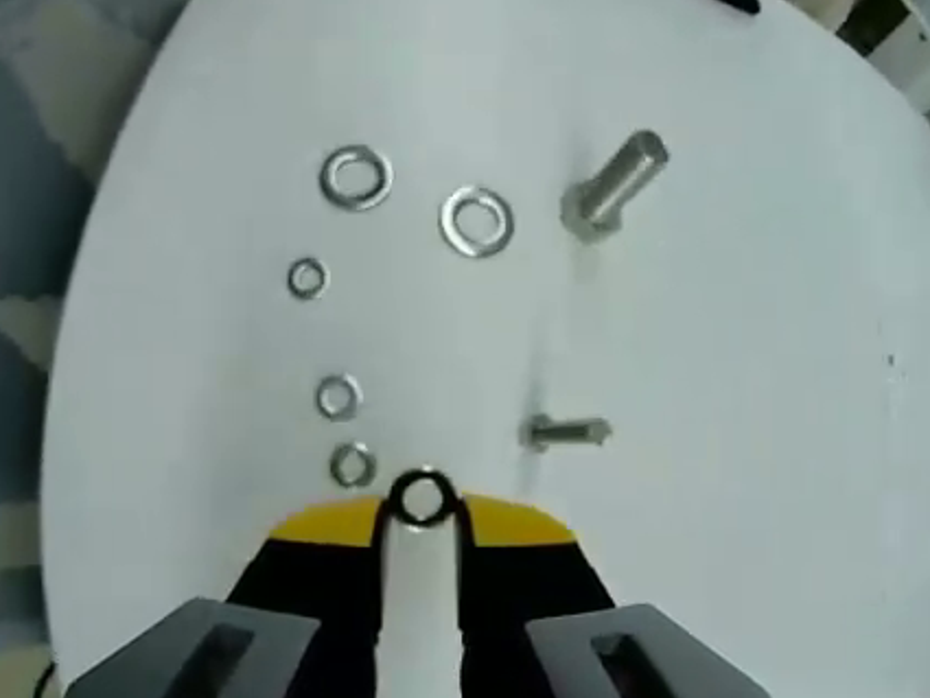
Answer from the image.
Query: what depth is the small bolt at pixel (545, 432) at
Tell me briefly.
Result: 17.3 centimeters from the camera.
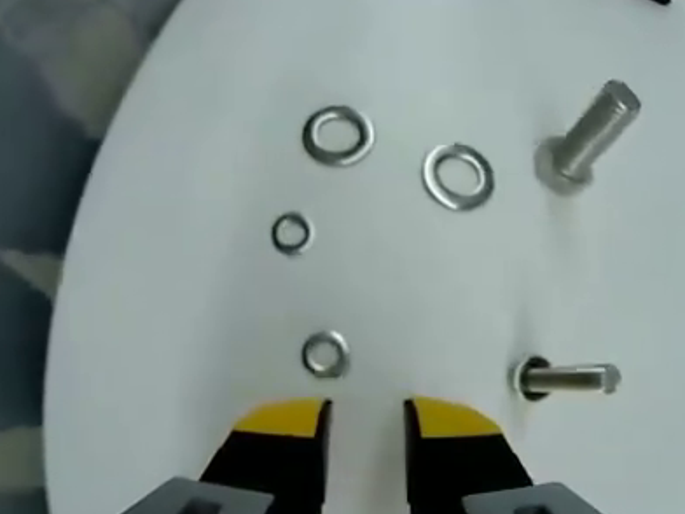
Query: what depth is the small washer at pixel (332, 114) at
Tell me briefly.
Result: 18.3 centimeters from the camera.
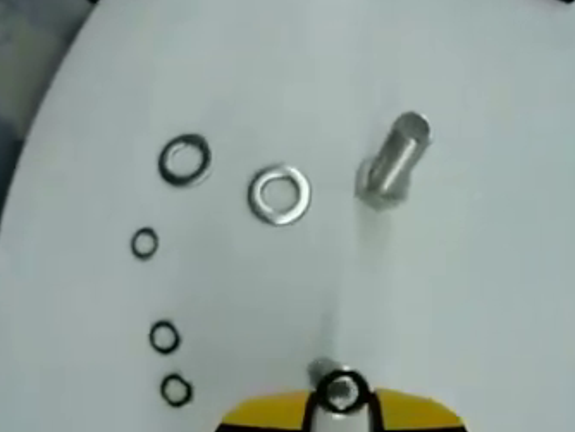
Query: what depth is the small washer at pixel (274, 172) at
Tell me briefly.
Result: 21.0 centimeters from the camera.
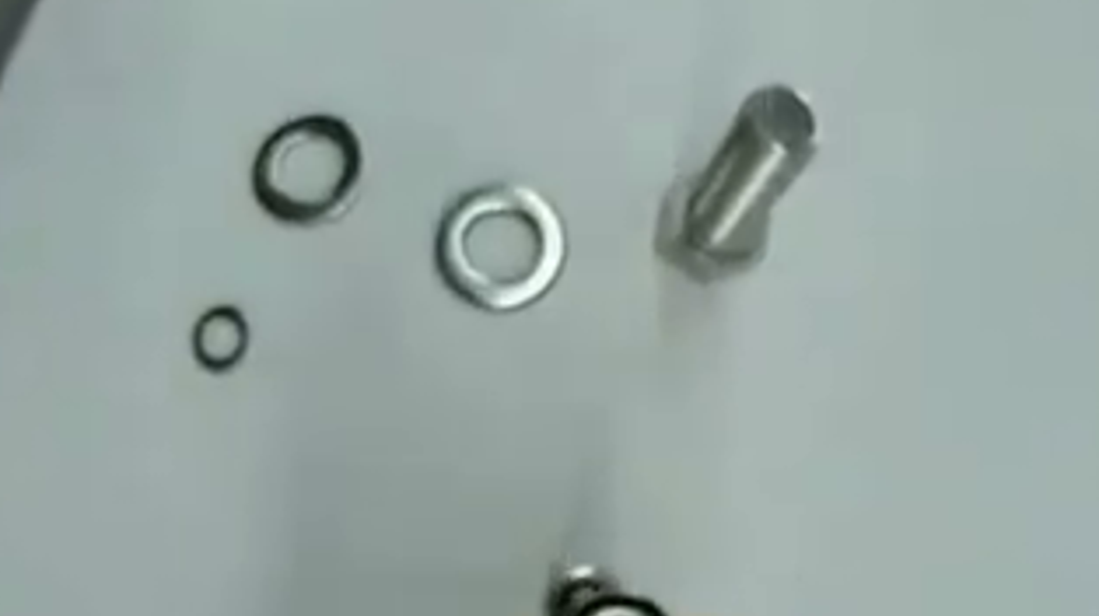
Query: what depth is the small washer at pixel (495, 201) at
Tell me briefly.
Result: 20.7 centimeters from the camera.
